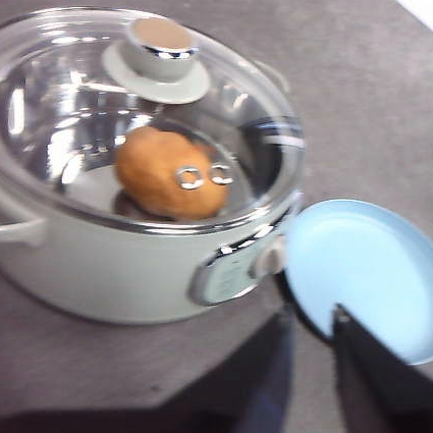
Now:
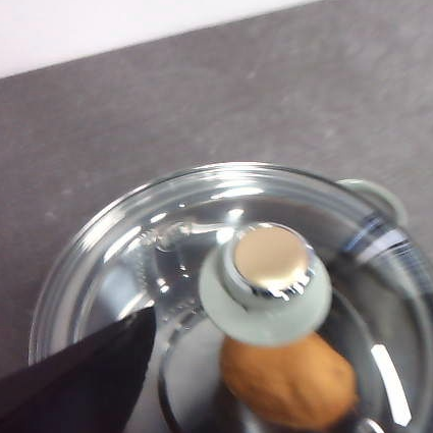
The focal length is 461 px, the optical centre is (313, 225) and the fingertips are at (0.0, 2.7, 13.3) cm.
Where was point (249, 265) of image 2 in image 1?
[146, 37]
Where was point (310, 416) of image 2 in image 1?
[182, 198]
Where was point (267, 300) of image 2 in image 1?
[156, 58]
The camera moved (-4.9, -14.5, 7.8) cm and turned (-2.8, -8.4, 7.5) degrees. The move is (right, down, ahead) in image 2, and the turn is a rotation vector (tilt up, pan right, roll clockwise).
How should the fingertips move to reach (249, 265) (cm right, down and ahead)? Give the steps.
Match in image 1: (146, 37)
Lens distortion: small
Without the rotation = (146, 37) rotated by (2.8, 8.4, -7.5) degrees = (193, 38)
Shift in y = 38 - 265 = -227 px
Pixels from centre = 38 - 225 = -187 px
Depth = (focal length × move down - pixels from centre × move ahead) / shift = (461 × (-14.5) - (-187) × 7.8) / (-227) = (-6684.5 - (-1458.6)) / (-227) = -5225.9 / (-227) = 23.0 cm
Right of the camera = (x - centre x) × depth / focal length = (249 - 313) × 23.0 / 461 = -3.2 cm
Down from the camera = (y - centre y) × depth / focal length = (265 - 225) × 23.0 / 461 = 2.0 cm
Offset = (right, down, depth) - fingertips = (-3.2, 2.0, 23.0) - (0.0, 2.7, 13.3) = (-3.2, -0.7, 9.7) cm
Between the fingers? no
